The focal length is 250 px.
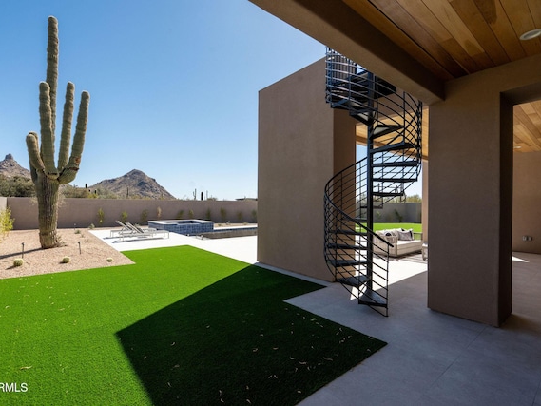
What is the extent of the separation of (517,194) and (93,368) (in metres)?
11.0

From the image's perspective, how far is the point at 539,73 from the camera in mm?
2822

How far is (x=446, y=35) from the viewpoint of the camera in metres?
2.41

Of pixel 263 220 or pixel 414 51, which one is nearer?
pixel 414 51

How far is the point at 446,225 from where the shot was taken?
3460 mm

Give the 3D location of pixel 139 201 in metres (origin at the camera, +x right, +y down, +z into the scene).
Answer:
(-7.95, -0.11, 14.89)

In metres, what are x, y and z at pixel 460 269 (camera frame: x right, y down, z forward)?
(2.47, 0.87, 3.34)

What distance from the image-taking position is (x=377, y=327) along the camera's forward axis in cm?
303

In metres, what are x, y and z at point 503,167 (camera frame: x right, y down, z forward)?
(2.85, -0.43, 3.16)

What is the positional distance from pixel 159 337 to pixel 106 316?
1.02 m

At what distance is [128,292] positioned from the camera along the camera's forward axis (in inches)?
161

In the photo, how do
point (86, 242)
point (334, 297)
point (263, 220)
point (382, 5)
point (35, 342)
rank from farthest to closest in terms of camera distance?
point (86, 242)
point (263, 220)
point (334, 297)
point (35, 342)
point (382, 5)

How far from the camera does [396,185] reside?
4161 mm

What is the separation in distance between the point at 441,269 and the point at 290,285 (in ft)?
7.79

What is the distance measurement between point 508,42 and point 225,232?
1138cm

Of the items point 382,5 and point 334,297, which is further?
point 334,297

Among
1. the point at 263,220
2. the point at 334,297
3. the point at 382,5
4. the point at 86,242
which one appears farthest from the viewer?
the point at 86,242

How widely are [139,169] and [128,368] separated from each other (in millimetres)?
55001

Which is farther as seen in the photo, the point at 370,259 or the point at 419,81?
the point at 370,259

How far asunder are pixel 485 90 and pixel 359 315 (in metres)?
3.25

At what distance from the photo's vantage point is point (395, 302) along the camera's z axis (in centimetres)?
386

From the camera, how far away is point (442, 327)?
121 inches

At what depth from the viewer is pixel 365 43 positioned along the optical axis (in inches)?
84.0
